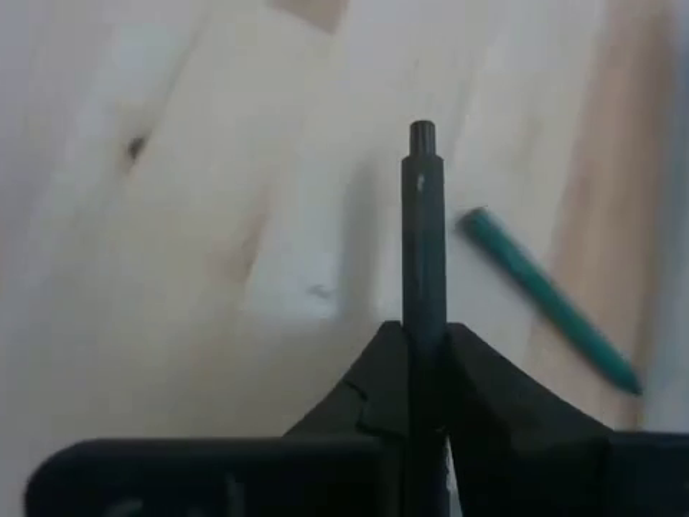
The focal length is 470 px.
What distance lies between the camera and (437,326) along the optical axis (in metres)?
0.097

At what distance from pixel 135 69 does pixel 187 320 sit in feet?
0.192

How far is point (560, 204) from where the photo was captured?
148 millimetres

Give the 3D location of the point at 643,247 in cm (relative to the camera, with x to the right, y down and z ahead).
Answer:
(10.6, -0.4, 15.8)

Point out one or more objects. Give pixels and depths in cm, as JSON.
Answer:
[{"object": "dark pen", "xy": [419, 216], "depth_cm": 10.2}, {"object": "green pen", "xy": [546, 299], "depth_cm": 13.7}]

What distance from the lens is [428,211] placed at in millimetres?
103

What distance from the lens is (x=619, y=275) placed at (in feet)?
0.505

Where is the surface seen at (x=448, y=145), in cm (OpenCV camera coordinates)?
(3.1, -3.3, 13.5)

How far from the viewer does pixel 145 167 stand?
0.357 ft

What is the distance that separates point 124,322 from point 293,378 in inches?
1.59

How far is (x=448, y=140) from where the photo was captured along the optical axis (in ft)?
0.444

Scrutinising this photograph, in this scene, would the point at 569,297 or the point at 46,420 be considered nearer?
the point at 46,420

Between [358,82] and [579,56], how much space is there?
0.278ft

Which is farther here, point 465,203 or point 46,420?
point 465,203

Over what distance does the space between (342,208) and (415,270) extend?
0.105 feet

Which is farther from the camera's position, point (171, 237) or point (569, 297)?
point (569, 297)

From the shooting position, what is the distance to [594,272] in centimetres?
15.0

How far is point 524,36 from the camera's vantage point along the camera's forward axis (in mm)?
148
